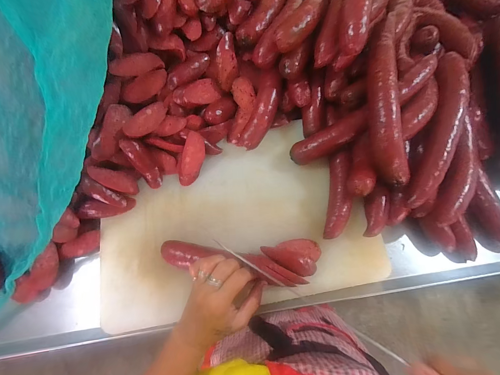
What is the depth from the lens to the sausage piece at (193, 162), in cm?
38.9
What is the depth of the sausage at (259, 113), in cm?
39.9
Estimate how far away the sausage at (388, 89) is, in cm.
35.5
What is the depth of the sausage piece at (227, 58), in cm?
37.9
